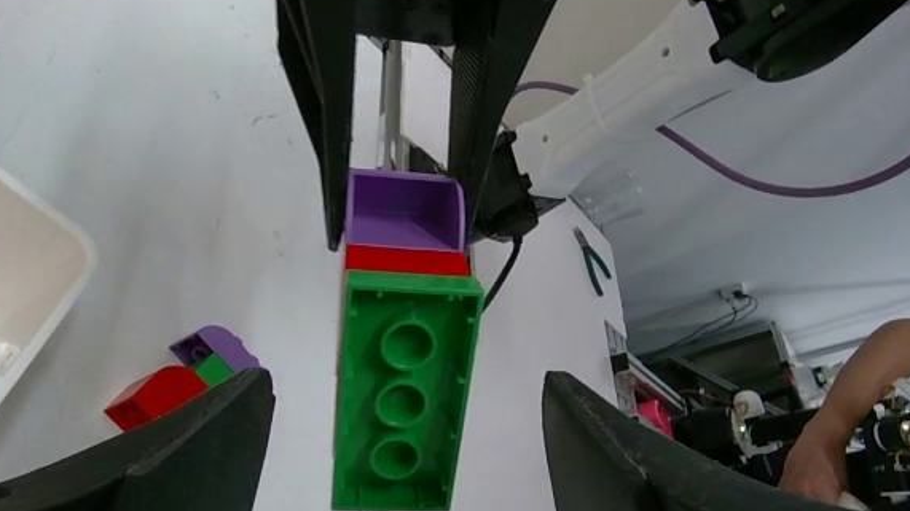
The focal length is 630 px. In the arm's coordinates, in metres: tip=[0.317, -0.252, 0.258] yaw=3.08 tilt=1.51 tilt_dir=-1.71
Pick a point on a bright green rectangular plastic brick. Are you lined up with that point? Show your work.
Bright green rectangular plastic brick: at (411, 327)
Going straight down, the gripper lands at: (403, 383)
Gap right in the picture ≈ -0.009 m
Gap up in the picture ≈ 0.006 m
Picture right, in the arm's axes = (cos(yaw), sin(yaw)) = (cos(3.08), sin(3.08)) = (-0.998, 0.062)
Picture up, in the arm's axes = (-sin(yaw), cos(yaw)) = (-0.062, -0.998)
Move = gap right × picture right + gap up × picture up = -0.009 × (-0.998, 0.062) + 0.006 × (-0.062, -0.998) = (0.009, -0.007) m
New position = tip + move = (0.317, -0.252) + (0.009, -0.007) = (0.326, -0.259) m
Length of the move = √(0.009² + (-0.007)²) = 0.011 m
Lined up (within 0.02 m)? 0.011 < 0.02, so yes
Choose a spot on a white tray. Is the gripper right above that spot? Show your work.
White tray: at (11, 263)
Going straight down, the gripper lands at: (403, 383)
Gap right in the picture ≈ -0.050 m
Gap up in the picture ≈ 0.102 m
Picture right, in the arm's axes = (cos(yaw), sin(yaw)) = (cos(3.08), sin(3.08)) = (-0.998, 0.062)
Picture up, in the arm's axes = (-sin(yaw), cos(yaw)) = (-0.062, -0.998)
Move = gap right × picture right + gap up × picture up = -0.050 × (-0.998, 0.062) + 0.102 × (-0.062, -0.998) = (0.044, -0.105) m
New position = tip + move = (0.317, -0.252) + (0.044, -0.105) = (0.361, -0.357) m
Length of the move = √(0.044² + (-0.105)²) = 0.114 m
Lined up (within 0.02 m)? 0.114 ≥ 0.02, so no
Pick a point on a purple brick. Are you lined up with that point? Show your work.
Purple brick: at (400, 210)
Going straight down, the gripper lands at: (403, 383)
Gap right in the picture ≈ 0.000 m
Gap up in the picture ≈ 0.056 m
Picture right, in the arm's axes = (cos(yaw), sin(yaw)) = (cos(3.08), sin(3.08)) = (-0.998, 0.062)
Picture up, in the arm's axes = (-sin(yaw), cos(yaw)) = (-0.062, -0.998)
Move = gap right × picture right + gap up × picture up = 0.000 × (-0.998, 0.062) + 0.056 × (-0.062, -0.998) = (-0.003, -0.056) m
New position = tip + move = (0.317, -0.252) + (-0.003, -0.056) = (0.314, -0.308) m
Length of the move = √((-0.003)² + (-0.056)²) = 0.056 m
Lined up (within 0.02 m)? 0.056 ≥ 0.02, so no
